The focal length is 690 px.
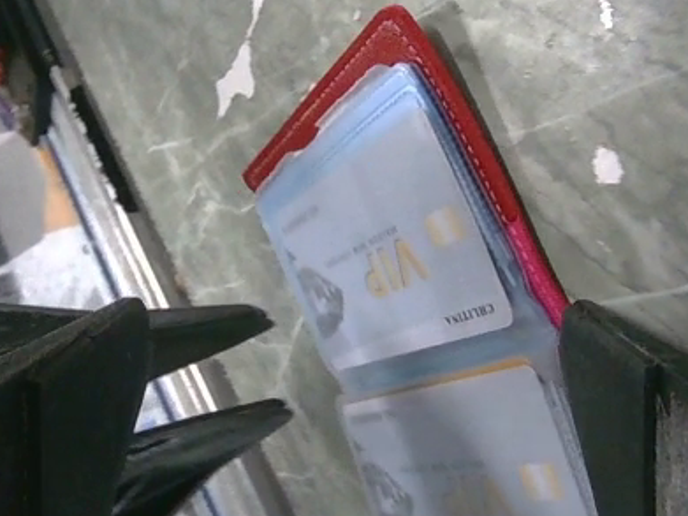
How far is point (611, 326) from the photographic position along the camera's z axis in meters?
0.119

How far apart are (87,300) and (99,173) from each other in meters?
0.137

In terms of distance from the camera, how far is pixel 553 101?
0.142 meters

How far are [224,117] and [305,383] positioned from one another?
0.344 ft

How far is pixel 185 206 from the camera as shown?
1.028 feet

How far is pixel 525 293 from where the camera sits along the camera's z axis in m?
0.154

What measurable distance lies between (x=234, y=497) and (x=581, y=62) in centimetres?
29.5

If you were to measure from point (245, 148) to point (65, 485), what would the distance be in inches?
6.37

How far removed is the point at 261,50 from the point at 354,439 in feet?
0.426

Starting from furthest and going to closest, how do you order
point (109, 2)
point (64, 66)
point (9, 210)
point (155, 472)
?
1. point (9, 210)
2. point (64, 66)
3. point (109, 2)
4. point (155, 472)

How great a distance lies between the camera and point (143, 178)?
0.348 m

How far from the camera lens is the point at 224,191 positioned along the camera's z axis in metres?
0.279

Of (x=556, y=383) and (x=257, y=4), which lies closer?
(x=556, y=383)

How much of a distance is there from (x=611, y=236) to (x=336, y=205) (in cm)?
8.0

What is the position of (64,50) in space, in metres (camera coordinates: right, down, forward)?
(-0.166, -0.123, 0.412)

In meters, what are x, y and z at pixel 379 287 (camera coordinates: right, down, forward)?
(0.010, 0.008, 0.191)

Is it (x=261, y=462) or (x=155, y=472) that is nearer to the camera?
(x=155, y=472)

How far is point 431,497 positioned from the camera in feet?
0.634

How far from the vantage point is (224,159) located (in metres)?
0.271

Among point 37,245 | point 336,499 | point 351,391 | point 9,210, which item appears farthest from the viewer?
point 9,210

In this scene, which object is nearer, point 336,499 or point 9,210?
point 336,499

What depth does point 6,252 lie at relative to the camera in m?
0.736

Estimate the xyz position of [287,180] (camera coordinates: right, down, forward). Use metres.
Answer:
(-0.017, -0.024, 0.213)
